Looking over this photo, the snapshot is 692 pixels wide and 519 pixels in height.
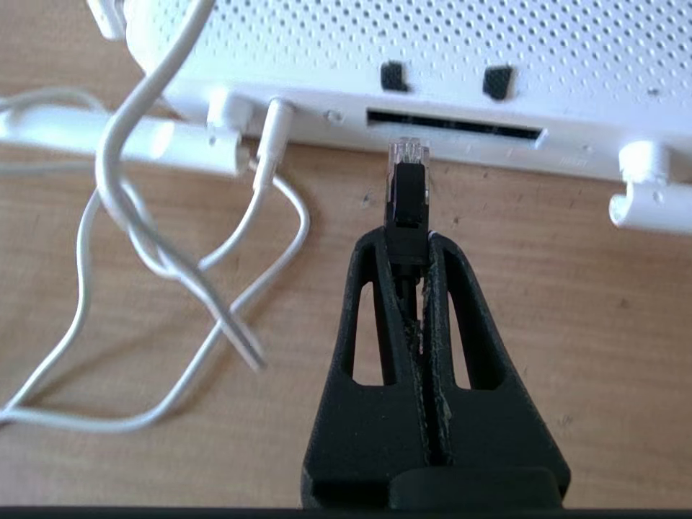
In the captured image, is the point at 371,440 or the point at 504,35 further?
the point at 504,35

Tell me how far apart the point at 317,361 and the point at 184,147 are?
8.0 centimetres

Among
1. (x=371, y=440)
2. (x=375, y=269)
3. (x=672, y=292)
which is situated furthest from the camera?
(x=672, y=292)

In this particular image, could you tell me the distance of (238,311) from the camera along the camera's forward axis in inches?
6.35

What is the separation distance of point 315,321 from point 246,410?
0.118 feet

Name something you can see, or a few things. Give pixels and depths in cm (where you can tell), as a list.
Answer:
- ethernet cable (406, 194)
- router (553, 58): 13.8 cm

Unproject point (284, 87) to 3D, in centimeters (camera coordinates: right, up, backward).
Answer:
(-1.9, 5.3, -14.5)

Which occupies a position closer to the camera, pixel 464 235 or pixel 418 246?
pixel 418 246

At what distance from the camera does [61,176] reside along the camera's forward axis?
0.578 feet

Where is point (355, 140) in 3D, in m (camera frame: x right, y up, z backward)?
(0.003, 0.042, -0.165)

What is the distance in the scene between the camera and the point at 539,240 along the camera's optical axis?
0.522 ft

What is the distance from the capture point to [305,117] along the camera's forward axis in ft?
0.52

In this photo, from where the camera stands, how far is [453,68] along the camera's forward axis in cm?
14.1

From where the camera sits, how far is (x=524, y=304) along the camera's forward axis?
0.503ft

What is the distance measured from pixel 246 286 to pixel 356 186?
0.173ft

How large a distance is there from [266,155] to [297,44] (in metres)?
0.04

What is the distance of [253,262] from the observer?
166 millimetres

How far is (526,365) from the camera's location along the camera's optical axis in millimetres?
147
